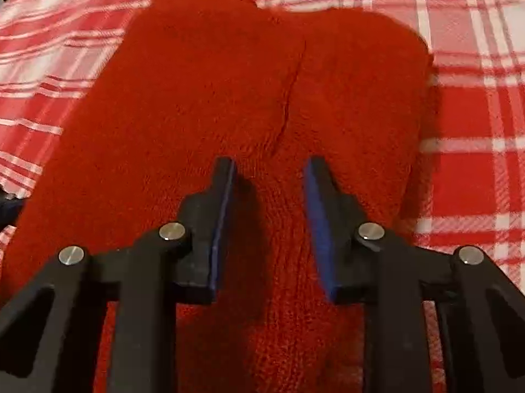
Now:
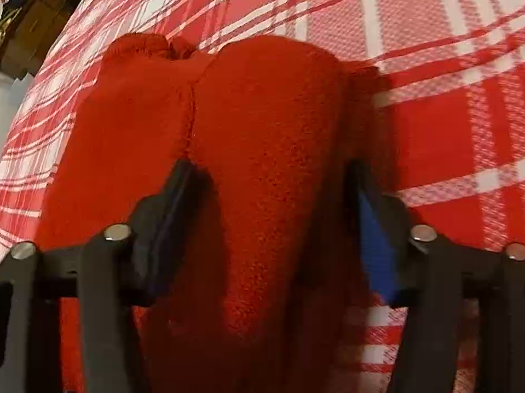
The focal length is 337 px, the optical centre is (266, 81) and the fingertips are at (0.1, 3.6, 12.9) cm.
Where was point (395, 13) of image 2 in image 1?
[440, 27]
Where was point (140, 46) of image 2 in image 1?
out of view
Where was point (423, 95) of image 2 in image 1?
[457, 83]
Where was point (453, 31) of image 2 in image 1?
[479, 51]
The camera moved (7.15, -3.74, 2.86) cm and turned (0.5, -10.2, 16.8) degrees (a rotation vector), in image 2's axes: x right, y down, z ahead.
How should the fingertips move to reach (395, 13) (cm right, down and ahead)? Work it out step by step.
In image 1: (440, 27)
Lens distortion: too large to triangulate
Depth: about 14.5 cm
Right of the camera: about 5.9 cm
Down from the camera: about -3.1 cm
From the fingertips = (right, down, depth) - fingertips = (5.9, -3.1, 14.5) - (0.1, 3.6, 12.9) = (5.8, -6.7, 1.6) cm
Between the fingers? no
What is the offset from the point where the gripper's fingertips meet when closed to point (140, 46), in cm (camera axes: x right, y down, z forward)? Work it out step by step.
In image 1: out of view, so can't triangulate
Depth: about 22.4 cm
Right of the camera: about -8.8 cm
Down from the camera: about -2.4 cm
From the fingertips = (right, down, depth) - fingertips = (-8.8, -2.4, 22.4) - (0.1, 3.6, 12.9) = (-8.9, -6.0, 9.5) cm
Between the fingers? no
